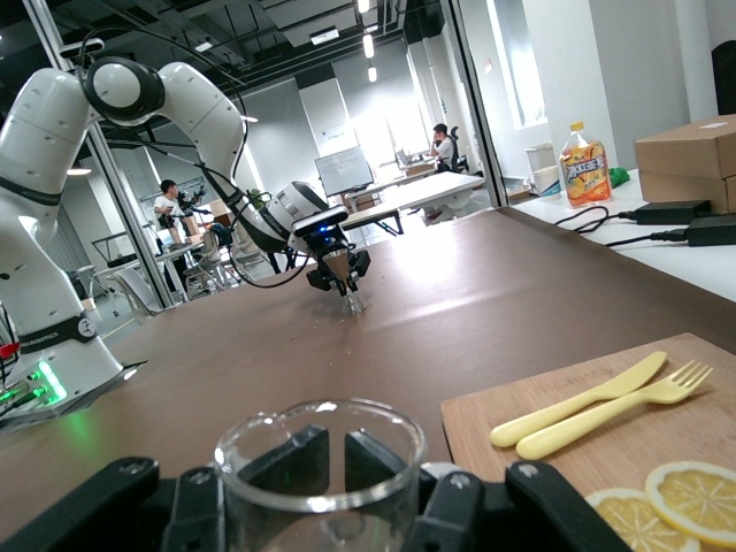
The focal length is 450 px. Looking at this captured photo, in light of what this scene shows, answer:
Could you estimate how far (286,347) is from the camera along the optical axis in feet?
2.474

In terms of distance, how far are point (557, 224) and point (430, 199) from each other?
5.026ft

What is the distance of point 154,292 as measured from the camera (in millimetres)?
1496

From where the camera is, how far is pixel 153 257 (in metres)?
1.491

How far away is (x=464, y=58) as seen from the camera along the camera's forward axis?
4.105ft

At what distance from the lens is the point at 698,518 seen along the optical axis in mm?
230

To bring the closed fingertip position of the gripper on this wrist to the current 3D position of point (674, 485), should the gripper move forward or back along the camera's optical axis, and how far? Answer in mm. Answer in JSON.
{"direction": "forward", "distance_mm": 87}

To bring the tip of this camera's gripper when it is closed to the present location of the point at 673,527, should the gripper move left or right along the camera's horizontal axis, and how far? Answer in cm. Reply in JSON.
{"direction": "right", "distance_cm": 16.9}

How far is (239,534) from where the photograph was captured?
89mm

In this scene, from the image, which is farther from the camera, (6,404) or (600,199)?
(600,199)

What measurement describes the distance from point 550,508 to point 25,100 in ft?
3.171

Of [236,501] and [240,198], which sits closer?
[236,501]

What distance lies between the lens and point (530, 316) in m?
0.576

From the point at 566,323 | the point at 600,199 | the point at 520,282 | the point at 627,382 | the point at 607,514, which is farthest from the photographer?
the point at 600,199

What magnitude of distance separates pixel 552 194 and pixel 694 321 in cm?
91.1

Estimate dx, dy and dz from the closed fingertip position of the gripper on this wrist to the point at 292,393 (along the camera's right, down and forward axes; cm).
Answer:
(-9.1, 9.1, 41.6)

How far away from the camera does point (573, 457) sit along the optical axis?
0.301m

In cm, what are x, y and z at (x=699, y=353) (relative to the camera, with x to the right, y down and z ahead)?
(27.3, 6.3, 36.6)

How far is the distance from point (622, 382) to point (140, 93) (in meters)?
0.828

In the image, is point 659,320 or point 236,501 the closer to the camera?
point 236,501

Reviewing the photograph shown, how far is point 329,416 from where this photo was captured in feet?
0.519

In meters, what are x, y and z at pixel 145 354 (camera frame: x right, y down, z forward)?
(-0.515, 0.175, 1.010)

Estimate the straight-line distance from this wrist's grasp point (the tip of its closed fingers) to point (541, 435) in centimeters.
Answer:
21.2

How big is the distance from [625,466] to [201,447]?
17.20 inches

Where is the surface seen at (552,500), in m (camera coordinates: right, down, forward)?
(0.039, 0.048, 0.095)

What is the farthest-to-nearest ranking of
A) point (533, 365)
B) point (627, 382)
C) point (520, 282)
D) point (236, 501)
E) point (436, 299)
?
point (436, 299) > point (520, 282) > point (533, 365) > point (627, 382) > point (236, 501)

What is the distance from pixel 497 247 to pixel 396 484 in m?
0.894
